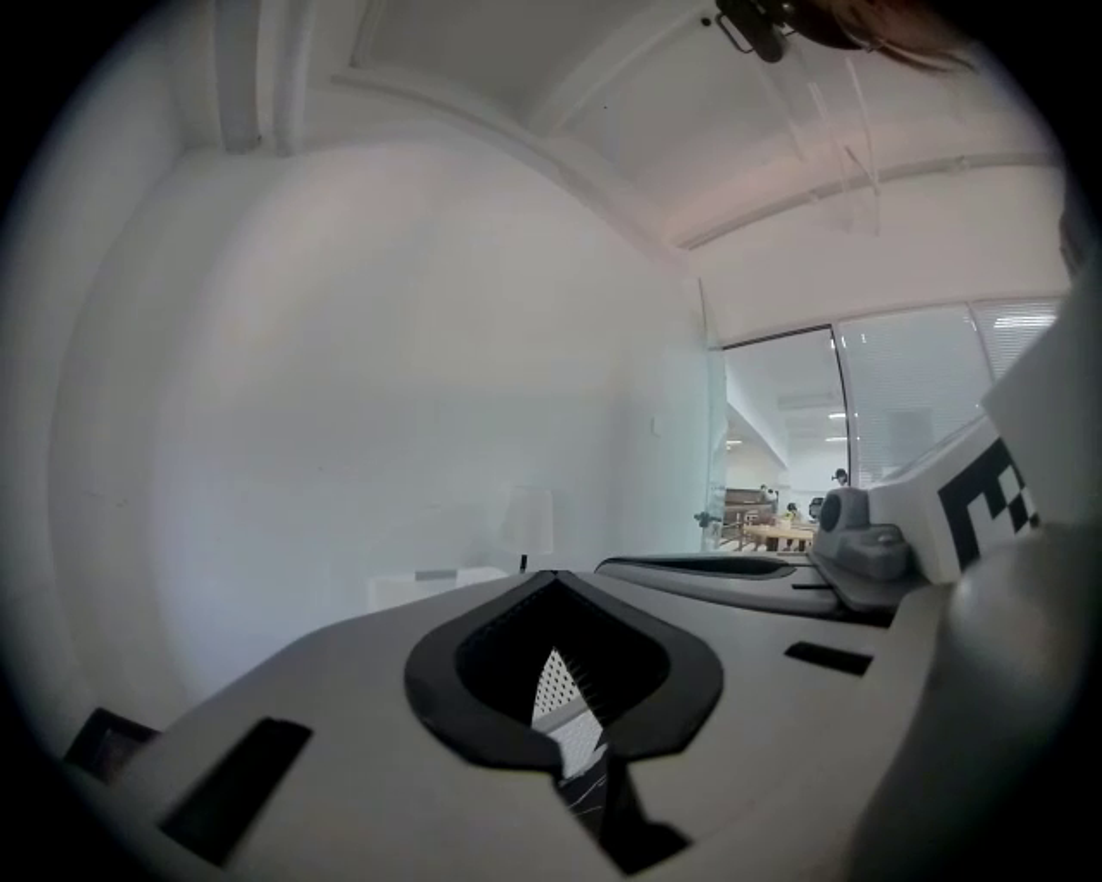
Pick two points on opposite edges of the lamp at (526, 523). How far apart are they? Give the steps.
Actual size ≈ 17.8 cm
Edge pixels: (526, 488), (526, 555)
Size in pixels = 555 - 488 = 67 px
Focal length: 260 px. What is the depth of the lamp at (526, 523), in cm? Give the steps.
Distance from the camera = focal length × actual size / size in pixels = 260 × 17.8 / 67 = 69.1 cm
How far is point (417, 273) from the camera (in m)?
0.63
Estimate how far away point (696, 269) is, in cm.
203.8
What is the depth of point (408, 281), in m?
0.62
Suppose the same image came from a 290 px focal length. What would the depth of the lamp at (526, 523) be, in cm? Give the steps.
Distance from the camera = focal length × actual size / size in pixels = 290 × 17.8 / 67 = 77.0 cm
